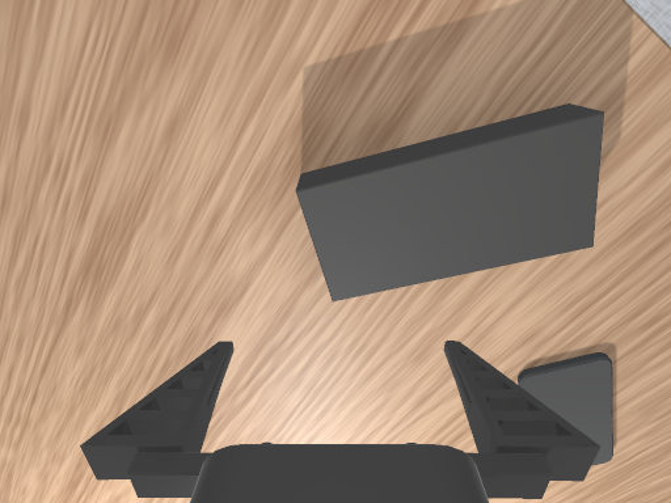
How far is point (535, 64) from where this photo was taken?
0.21 metres

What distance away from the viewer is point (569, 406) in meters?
0.33

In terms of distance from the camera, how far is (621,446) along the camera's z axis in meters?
0.37

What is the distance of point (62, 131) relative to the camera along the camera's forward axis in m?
0.23

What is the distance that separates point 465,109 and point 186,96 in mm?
165

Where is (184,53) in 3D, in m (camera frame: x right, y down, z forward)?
(-0.085, -0.111, 0.204)

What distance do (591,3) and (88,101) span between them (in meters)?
0.28

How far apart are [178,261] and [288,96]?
14.3 centimetres

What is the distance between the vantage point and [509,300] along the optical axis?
0.934ft

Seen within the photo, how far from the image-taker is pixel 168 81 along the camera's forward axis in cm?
21.2

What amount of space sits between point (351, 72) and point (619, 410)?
0.39 meters

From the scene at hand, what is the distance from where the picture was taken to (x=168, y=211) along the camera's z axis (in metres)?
0.25

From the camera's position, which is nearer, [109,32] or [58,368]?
[109,32]

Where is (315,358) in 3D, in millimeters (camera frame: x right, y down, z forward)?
(-18, 92, 316)

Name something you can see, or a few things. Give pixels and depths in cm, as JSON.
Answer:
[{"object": "box", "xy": [456, 202], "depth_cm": 20.9}, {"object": "phone", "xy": [578, 396], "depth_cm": 32.4}]

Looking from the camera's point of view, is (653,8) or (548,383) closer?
(548,383)

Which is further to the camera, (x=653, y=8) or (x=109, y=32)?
(x=653, y=8)

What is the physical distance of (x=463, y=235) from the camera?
8.63 inches
